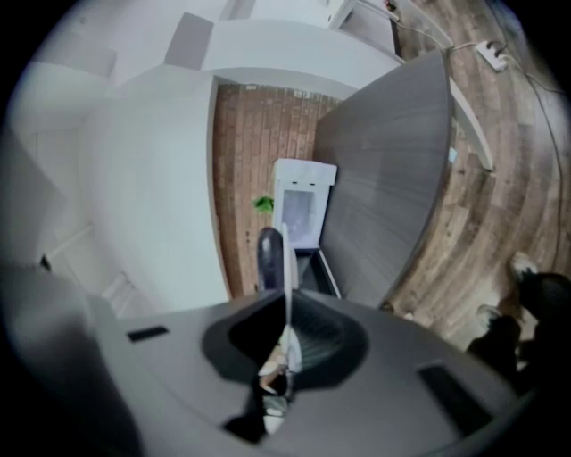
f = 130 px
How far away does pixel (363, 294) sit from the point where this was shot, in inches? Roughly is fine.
14 inches.
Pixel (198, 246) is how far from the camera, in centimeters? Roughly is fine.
89 centimeters.
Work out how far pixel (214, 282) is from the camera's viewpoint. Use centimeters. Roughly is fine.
105 centimeters.
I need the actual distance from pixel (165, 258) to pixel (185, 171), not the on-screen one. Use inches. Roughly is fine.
31 inches.
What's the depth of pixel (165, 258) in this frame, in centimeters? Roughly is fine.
90 centimeters.
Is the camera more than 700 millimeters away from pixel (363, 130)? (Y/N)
N.
